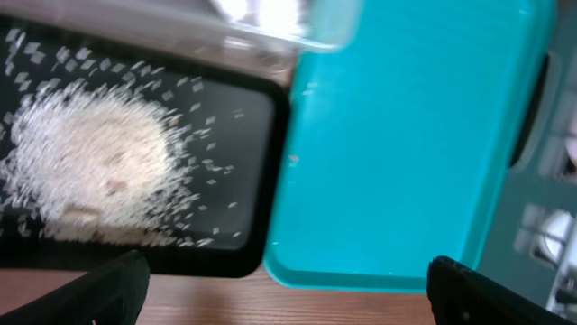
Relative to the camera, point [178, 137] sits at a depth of 0.277 m.
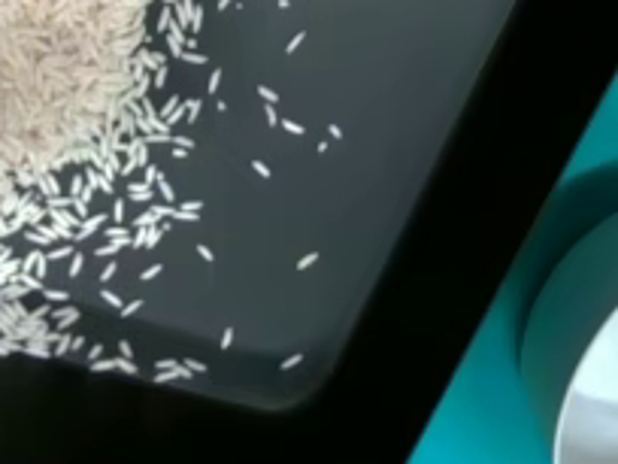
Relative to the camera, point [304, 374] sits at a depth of 0.299 m.
